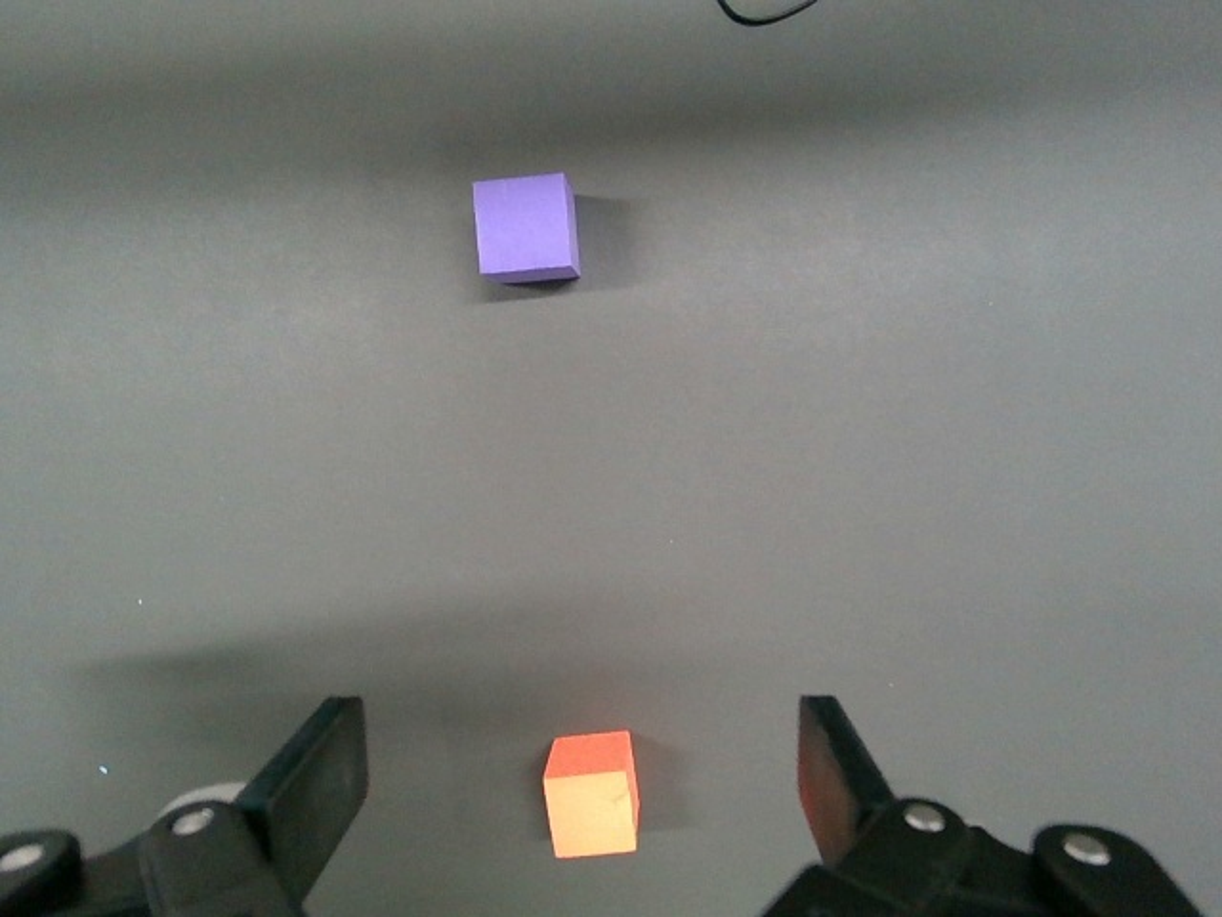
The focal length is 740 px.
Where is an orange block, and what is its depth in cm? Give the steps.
Pixel: (589, 791)
Edge pixels: (545, 800), (638, 790)
Span in the image = sqrt((638 - 545)^2 + (800 - 790)^2) = 94 px
Physical span ≈ 6.7 cm
Depth = focal length * physical span / span in the image = 740 * 6.7 / 94 = 52.7 cm
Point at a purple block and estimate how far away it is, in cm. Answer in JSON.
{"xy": [526, 226], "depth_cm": 48.3}
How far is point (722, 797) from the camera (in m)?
0.583
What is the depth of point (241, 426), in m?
0.568
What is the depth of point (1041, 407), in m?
0.533
